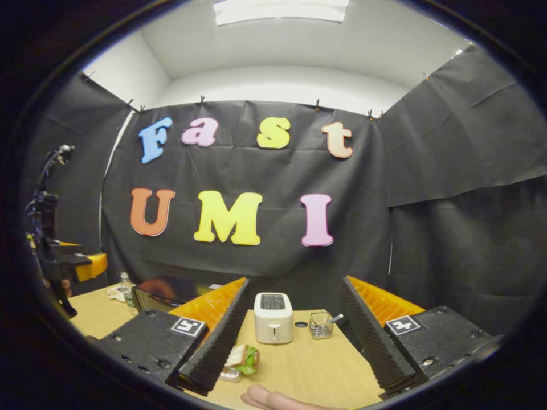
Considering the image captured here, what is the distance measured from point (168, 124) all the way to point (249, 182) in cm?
75.1

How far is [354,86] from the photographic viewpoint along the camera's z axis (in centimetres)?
119.4

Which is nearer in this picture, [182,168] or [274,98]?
[182,168]

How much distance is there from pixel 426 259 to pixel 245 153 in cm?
111.7

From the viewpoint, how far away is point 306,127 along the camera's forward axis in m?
1.065

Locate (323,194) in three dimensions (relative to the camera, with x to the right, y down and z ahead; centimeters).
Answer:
(26.4, -6.4, 94.1)

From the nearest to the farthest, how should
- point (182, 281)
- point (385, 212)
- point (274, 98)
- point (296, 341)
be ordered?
1. point (296, 341)
2. point (182, 281)
3. point (385, 212)
4. point (274, 98)

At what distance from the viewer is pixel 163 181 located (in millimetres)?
926

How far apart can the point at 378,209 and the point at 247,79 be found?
58.87 inches

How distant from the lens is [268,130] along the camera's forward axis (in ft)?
3.421

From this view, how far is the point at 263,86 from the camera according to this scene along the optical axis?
3.835ft

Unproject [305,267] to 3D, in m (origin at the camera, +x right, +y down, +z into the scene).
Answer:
(0.161, 0.362, 0.873)

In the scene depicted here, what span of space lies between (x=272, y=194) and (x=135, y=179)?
0.864m

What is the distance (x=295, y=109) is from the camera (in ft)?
3.578

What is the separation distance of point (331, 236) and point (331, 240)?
24mm

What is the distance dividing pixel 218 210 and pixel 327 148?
0.743 m

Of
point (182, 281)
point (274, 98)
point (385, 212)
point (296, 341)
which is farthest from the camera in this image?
point (274, 98)

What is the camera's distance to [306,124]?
1070mm

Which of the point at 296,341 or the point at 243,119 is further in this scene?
the point at 243,119

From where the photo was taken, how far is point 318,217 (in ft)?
3.004

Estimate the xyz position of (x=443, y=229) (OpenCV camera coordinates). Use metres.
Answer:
(0.662, 0.107, 0.473)

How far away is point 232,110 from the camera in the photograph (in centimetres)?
104.9

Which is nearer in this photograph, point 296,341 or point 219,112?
point 296,341
